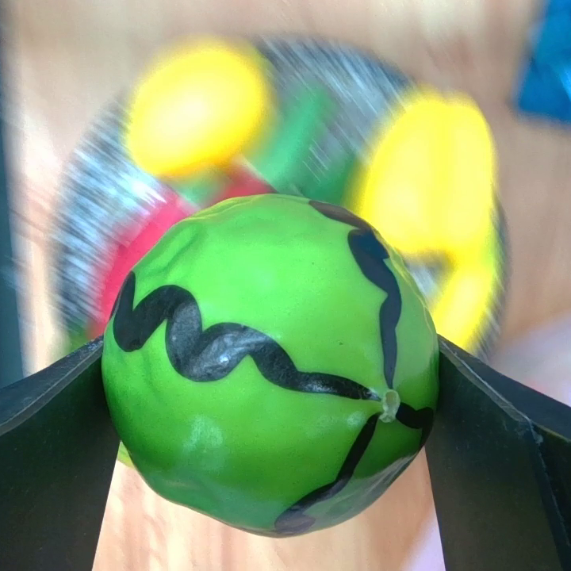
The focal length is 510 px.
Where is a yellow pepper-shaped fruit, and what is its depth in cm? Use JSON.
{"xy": [201, 104], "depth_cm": 25.5}
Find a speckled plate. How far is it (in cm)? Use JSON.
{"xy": [109, 193], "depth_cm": 31.3}
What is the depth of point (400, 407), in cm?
10.2
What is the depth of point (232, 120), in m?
0.257
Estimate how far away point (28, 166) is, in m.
0.327
